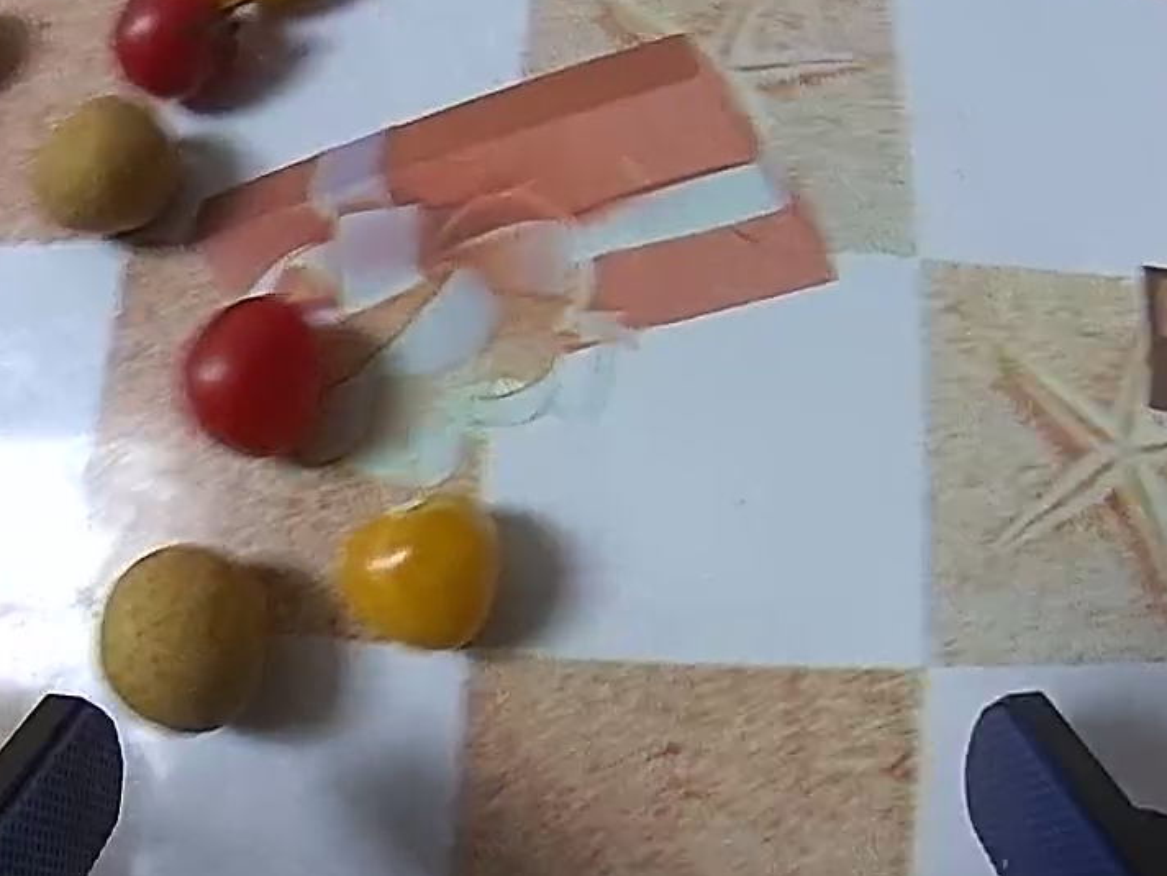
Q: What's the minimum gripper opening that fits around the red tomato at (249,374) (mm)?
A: 21 mm
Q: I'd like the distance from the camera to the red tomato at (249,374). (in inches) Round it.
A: 5 in
